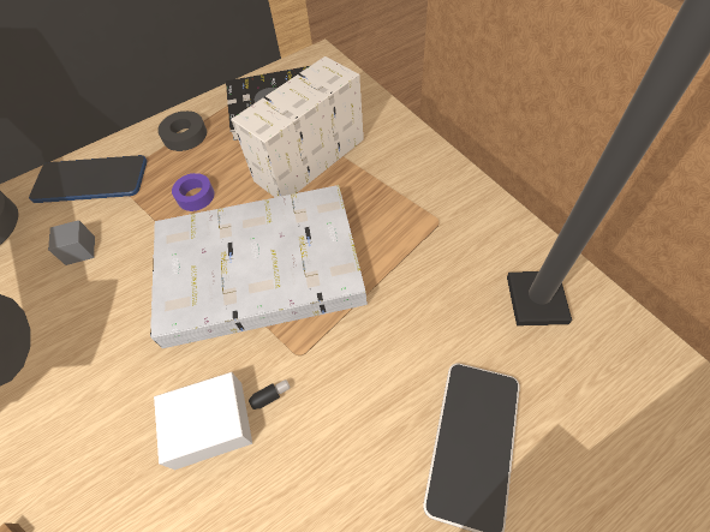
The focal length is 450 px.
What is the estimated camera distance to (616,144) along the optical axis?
31.5cm

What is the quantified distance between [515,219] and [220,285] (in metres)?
0.376

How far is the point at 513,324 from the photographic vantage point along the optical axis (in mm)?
507

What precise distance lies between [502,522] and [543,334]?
19.8cm

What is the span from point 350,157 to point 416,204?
5.12 inches

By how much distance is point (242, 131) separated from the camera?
1.813 ft

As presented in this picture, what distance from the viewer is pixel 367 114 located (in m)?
0.709

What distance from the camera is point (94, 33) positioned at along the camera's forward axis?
83.9 cm

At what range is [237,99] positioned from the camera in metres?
0.717

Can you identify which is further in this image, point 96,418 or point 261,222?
point 261,222

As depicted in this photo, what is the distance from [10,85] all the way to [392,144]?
2.315ft

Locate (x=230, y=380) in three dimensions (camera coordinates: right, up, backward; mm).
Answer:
(-125, -114, -454)

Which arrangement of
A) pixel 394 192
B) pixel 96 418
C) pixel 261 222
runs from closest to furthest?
pixel 96 418, pixel 261 222, pixel 394 192

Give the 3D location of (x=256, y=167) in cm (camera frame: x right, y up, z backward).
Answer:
(-13.0, 13.0, -59.9)

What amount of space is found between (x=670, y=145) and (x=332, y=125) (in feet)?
1.585

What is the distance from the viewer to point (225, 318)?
0.495 metres

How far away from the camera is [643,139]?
0.989ft

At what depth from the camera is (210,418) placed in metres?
0.435

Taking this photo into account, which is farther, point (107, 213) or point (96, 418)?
point (107, 213)

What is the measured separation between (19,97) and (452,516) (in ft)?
3.241

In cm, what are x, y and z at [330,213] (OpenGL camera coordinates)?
(-3.0, 6.6, -56.5)

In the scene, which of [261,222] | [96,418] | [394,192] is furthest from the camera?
[394,192]

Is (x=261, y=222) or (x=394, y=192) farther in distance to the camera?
(x=394, y=192)
